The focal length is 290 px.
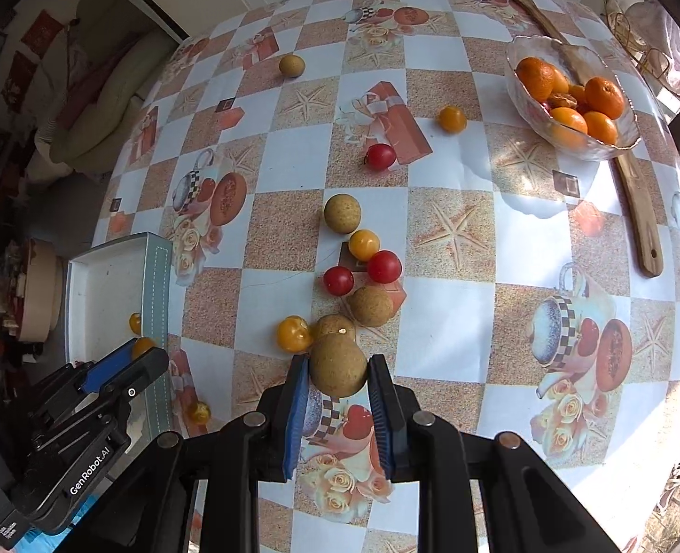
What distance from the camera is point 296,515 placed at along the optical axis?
17.9 centimetres

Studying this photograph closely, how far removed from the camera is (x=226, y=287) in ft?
0.752

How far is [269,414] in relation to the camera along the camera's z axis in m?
0.077

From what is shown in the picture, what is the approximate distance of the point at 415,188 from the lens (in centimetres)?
19.7

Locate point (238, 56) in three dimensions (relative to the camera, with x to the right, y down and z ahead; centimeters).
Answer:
(-13.7, -30.5, 29.4)

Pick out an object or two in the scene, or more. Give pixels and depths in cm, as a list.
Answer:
- longan [338, 365]: 10.6 cm

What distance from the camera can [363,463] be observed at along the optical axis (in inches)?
6.89

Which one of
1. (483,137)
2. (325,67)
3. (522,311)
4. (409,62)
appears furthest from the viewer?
(325,67)

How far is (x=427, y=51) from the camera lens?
0.214m

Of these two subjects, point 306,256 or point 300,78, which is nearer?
point 306,256

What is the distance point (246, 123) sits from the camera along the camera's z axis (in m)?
0.257

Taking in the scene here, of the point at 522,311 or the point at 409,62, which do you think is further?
the point at 409,62

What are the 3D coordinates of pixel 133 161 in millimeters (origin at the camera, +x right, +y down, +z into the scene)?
(-291, -167, 311)

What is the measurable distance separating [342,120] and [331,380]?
21.1 cm

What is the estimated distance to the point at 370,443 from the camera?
17.7 centimetres

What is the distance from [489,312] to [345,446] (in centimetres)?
13.6

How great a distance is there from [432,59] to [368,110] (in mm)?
93

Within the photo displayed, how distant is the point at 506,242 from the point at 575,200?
0.076 meters
